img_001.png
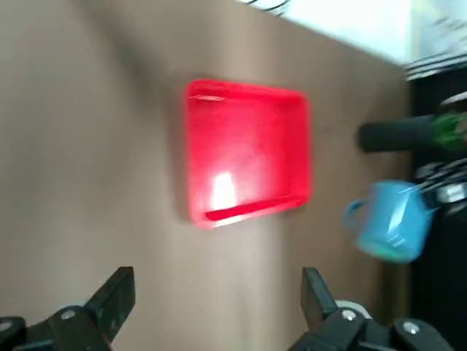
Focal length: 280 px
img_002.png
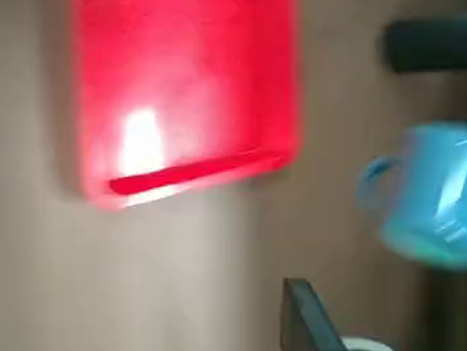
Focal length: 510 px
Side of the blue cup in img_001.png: right.
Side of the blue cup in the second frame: right.
